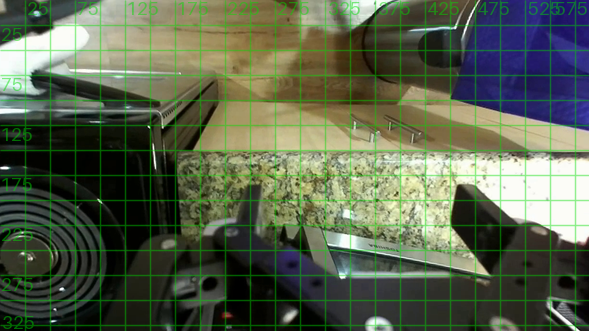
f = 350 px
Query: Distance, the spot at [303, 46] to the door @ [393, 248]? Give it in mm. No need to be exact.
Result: 834 mm.
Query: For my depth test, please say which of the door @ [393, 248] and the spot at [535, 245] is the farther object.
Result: The door @ [393, 248].
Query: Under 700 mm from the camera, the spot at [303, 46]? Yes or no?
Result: No.
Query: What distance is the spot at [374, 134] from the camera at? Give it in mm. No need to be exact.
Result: 731 mm.
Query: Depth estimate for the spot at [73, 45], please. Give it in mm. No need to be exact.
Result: 580 mm.
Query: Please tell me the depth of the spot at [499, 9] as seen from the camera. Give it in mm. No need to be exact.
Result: 637 mm.
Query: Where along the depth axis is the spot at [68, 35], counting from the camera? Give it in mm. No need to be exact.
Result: 573 mm.
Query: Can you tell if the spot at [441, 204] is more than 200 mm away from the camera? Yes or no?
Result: Yes.
